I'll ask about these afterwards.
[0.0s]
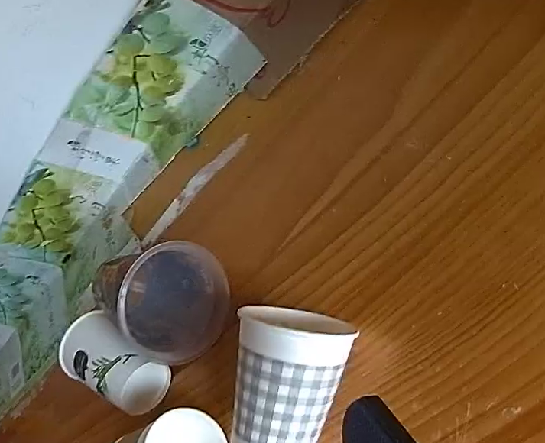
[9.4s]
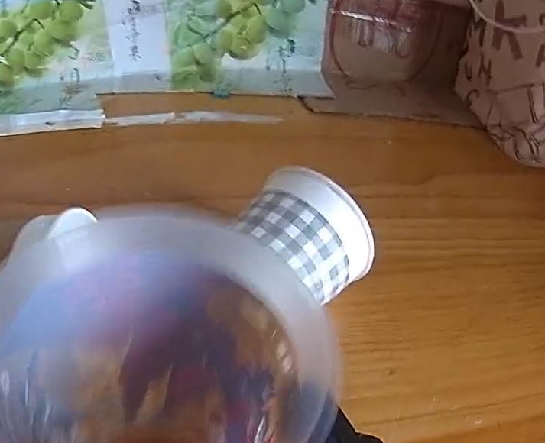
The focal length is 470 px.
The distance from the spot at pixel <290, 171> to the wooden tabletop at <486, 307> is 15cm.
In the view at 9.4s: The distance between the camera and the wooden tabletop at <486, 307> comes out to 27cm.
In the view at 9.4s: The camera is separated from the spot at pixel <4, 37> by 39cm.
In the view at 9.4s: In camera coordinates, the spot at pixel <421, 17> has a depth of 45cm.
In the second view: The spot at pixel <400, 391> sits 23cm from the camera.
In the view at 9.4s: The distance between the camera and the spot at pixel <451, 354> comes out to 25cm.
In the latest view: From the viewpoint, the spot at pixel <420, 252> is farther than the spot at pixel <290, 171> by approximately 6cm.
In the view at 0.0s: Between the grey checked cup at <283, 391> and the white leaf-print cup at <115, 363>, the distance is 17cm.
